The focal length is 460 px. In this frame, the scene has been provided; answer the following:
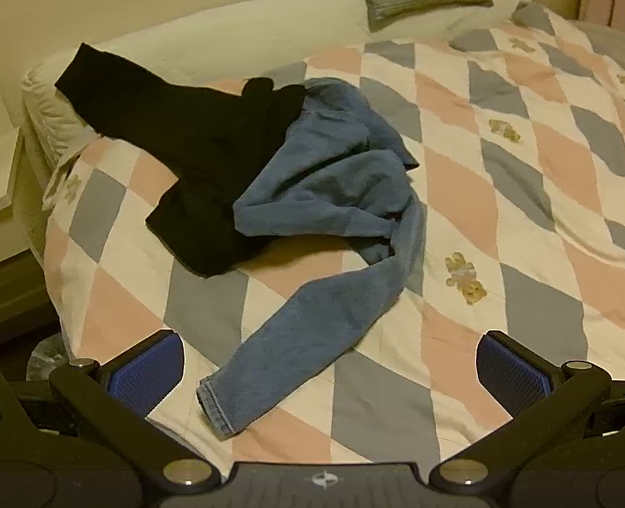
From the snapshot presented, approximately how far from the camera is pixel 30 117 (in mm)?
968

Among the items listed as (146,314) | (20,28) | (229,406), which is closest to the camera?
(229,406)

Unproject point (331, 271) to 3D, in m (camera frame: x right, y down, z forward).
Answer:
(0.025, 0.023, 0.619)

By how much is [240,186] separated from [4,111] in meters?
0.777

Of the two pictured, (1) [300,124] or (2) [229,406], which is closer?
(2) [229,406]

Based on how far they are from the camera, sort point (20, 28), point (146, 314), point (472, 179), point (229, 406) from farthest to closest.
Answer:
point (20, 28) → point (472, 179) → point (146, 314) → point (229, 406)

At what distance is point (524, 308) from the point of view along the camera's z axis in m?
0.595

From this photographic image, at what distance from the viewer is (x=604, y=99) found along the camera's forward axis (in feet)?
2.812

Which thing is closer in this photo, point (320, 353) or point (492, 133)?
point (320, 353)

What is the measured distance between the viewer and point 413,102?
0.872m

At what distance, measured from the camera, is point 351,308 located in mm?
557

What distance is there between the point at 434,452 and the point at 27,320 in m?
1.234

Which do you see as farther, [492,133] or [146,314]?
[492,133]

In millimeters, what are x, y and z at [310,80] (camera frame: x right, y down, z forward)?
(-5, -280, 719)

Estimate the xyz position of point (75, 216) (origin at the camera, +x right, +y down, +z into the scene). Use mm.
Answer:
(-417, -61, 742)

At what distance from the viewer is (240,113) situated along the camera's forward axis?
0.731 metres

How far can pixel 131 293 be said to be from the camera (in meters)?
0.626

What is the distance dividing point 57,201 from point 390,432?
0.740m

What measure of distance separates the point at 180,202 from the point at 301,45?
0.572m

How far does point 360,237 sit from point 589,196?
0.449 meters

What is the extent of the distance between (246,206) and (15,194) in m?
0.602

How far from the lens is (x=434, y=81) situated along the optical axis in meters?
0.930

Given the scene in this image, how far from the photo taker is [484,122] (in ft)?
2.768
